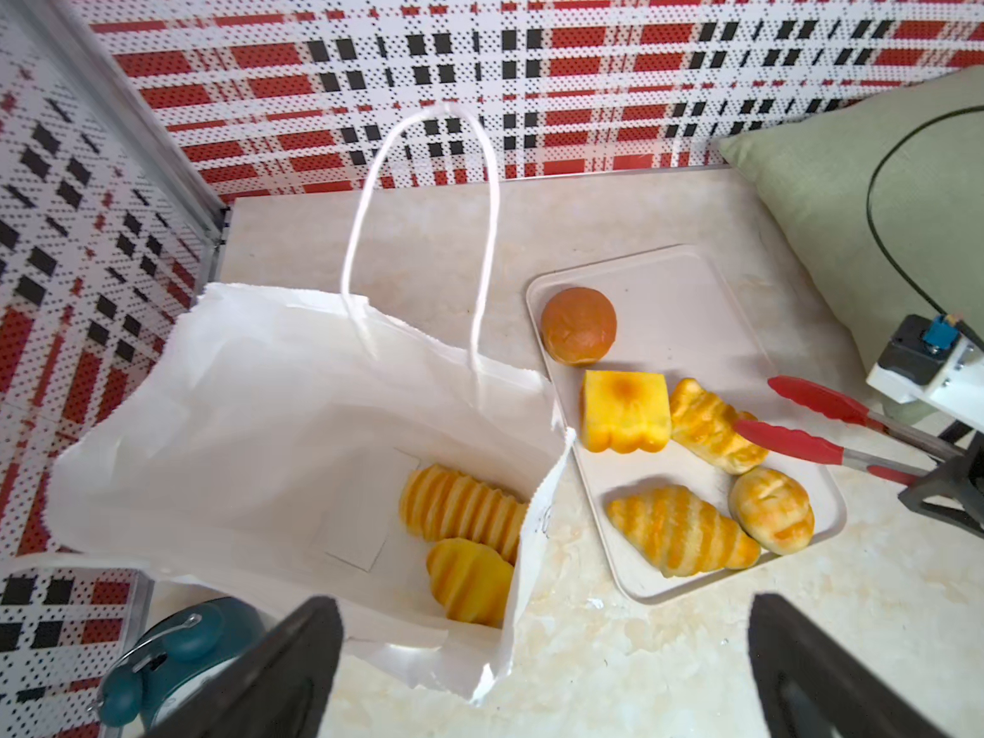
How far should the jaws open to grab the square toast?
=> 9.3 cm
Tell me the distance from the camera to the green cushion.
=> 48.0 cm
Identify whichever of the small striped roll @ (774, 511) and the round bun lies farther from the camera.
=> The round bun
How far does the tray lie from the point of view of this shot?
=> 58.8 cm
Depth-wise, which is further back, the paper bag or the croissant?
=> The croissant
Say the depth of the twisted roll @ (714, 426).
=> 45.5 cm
